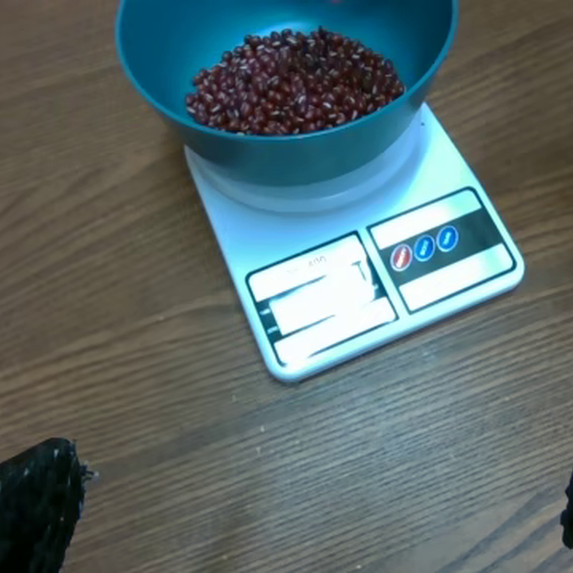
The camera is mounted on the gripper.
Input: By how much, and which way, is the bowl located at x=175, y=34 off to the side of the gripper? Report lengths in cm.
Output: left 9.0
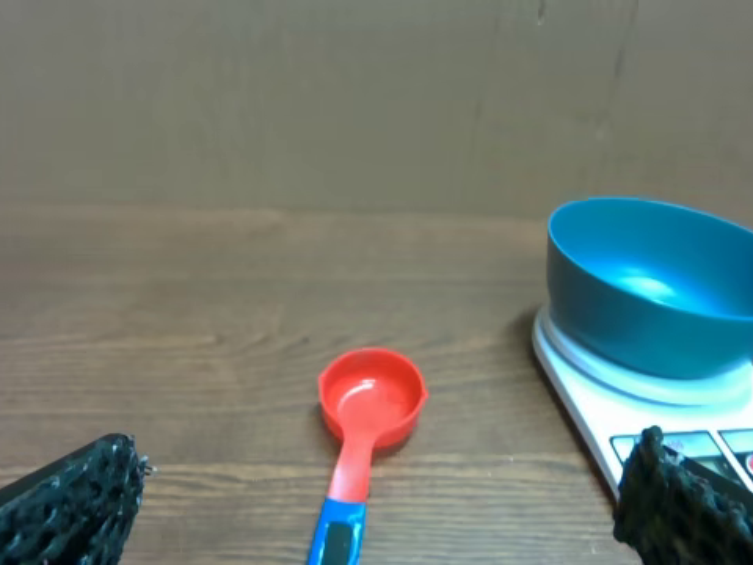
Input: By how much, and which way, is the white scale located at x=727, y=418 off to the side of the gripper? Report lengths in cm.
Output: right 21.6
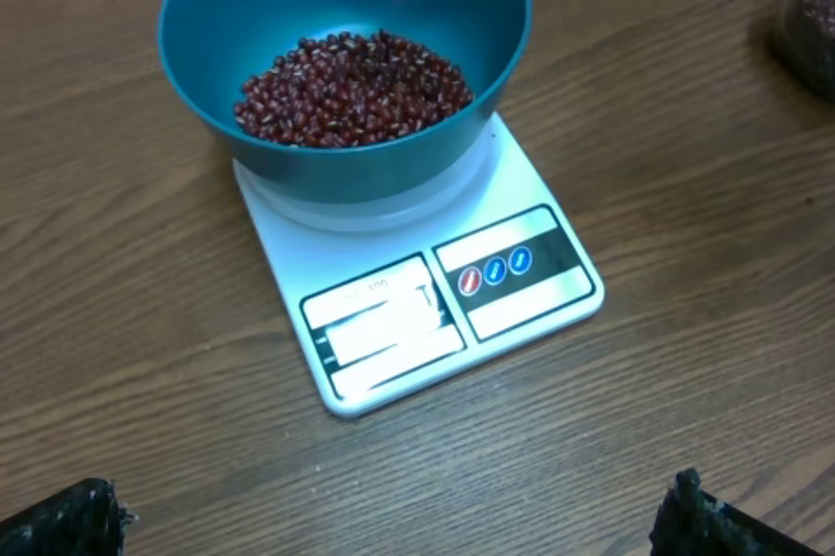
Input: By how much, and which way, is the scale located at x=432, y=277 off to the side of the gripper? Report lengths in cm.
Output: right 1.8
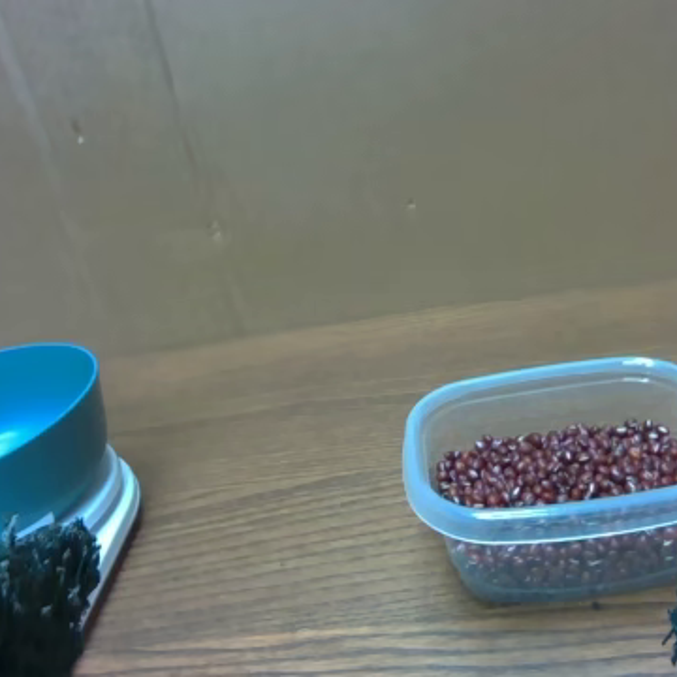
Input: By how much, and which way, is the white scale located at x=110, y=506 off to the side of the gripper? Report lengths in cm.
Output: left 17.5
